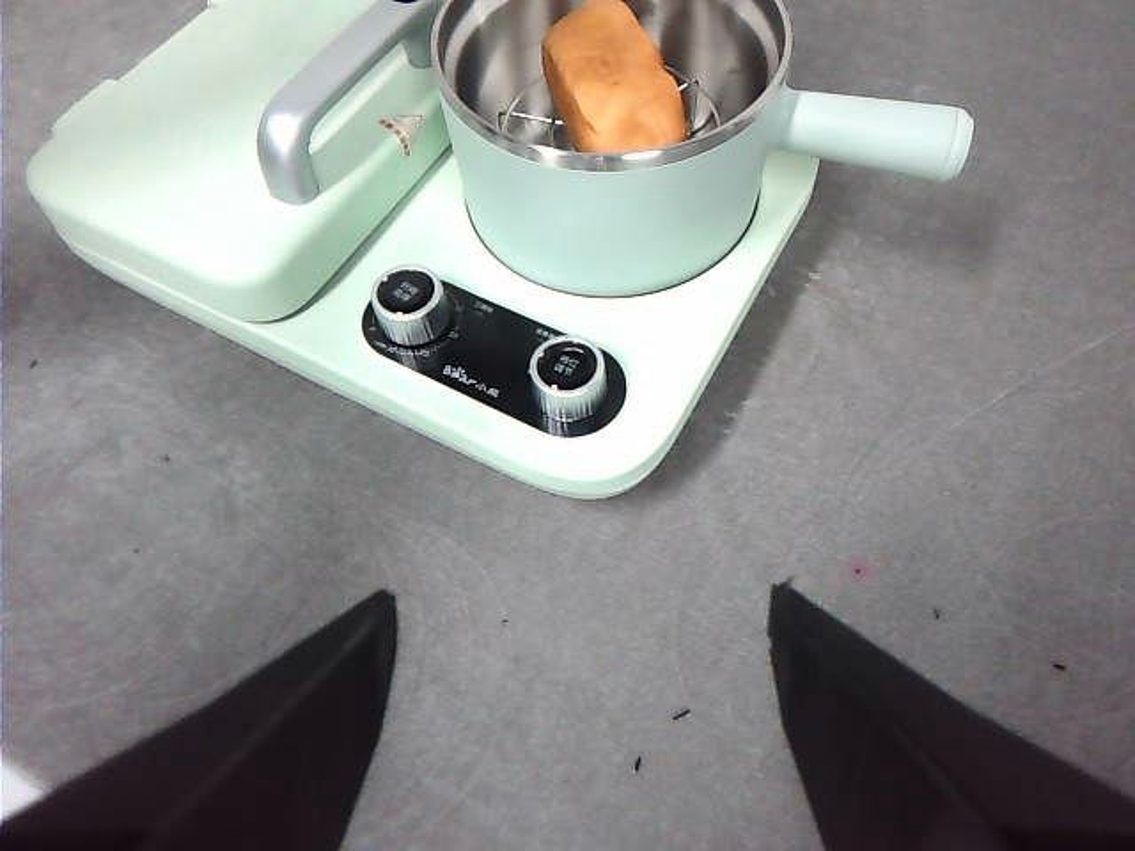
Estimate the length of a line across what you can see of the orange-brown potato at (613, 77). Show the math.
Physical span ≈ 5.1 cm
Opposite edges: (554, 99), (663, 60)
Span in pixels = √((663 − 554)² + (99 − 60)²) = 116 px
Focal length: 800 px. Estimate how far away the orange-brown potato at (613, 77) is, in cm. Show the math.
Depth = focal length × physical span / span in pixels = 800 × 5.1 / 116 = 35.2 cm
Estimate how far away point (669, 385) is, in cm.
36.1
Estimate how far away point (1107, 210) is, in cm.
47.5
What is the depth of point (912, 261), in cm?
46.1
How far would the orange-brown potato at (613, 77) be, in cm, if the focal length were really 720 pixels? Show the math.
Depth = focal length × physical span / span in pixels = 720 × 5.1 / 116 = 31.7 cm
